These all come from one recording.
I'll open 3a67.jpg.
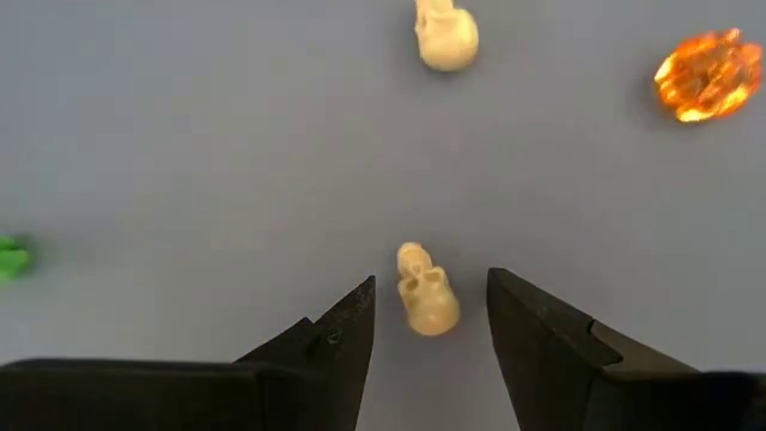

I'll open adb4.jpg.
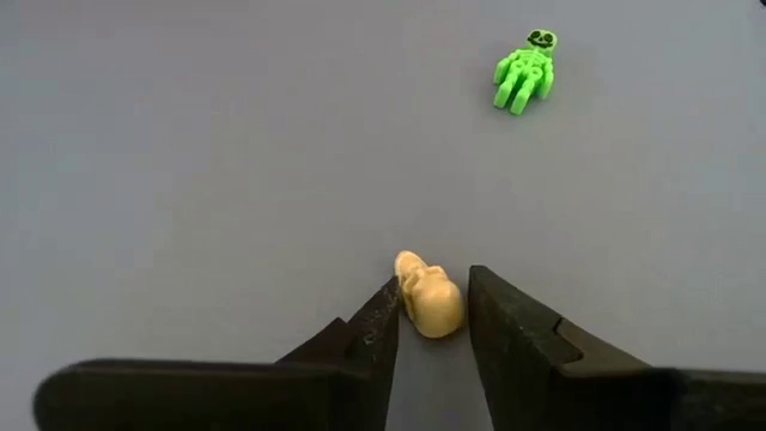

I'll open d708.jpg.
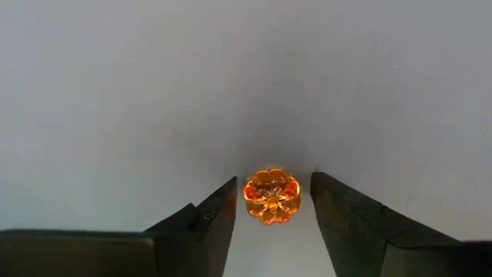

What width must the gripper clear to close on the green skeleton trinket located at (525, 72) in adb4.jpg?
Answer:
Around 0.019 m across.
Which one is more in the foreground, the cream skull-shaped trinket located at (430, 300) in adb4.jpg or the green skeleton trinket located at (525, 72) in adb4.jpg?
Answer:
That would be the cream skull-shaped trinket.
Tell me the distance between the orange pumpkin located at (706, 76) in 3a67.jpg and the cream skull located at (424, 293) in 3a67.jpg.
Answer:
Straight line: 0.092 m.
